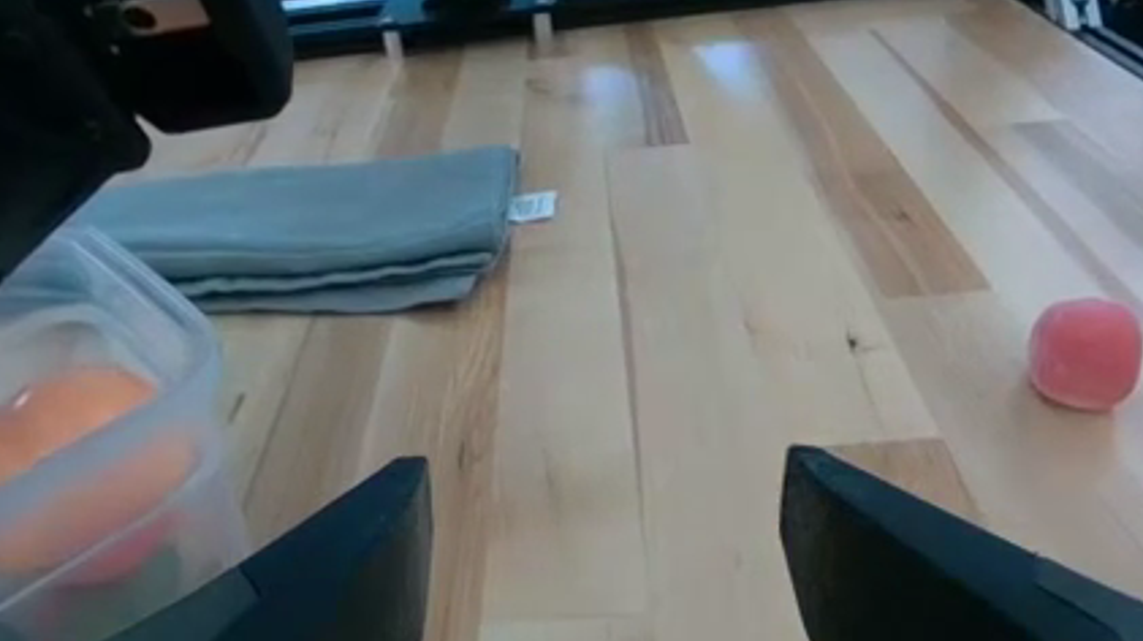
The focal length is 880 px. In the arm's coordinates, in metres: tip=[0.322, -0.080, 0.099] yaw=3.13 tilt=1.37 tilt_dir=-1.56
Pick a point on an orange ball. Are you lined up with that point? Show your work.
Orange ball: pixel (50, 422)
Where the gripper would land if lowered straight down: below the picture
Gap right in the picture ~ -0.120 m
Gap up in the picture ~ 0.074 m
Picture right, in the arm's axes = (cos(yaw), sin(yaw)) = (cos(3.13), sin(3.13)) = (-1.000, 0.012)
Picture up, in the arm's axes = (-sin(yaw), cos(yaw)) = (-0.012, -1.000)
Move = gap right * picture right + gap up * picture up = -0.120 * (-1.000, 0.012) + 0.074 * (-0.012, -1.000) = (0.119, -0.075) m
Goal = tip + move = (0.322, -0.080) + (0.119, -0.075) = (0.441, -0.155) m
Distance to move = sqrt(0.119**2 + (-0.075)**2) = 0.141 m
Lined up (within 0.02 m)? 0.141 >= 0.02, so no
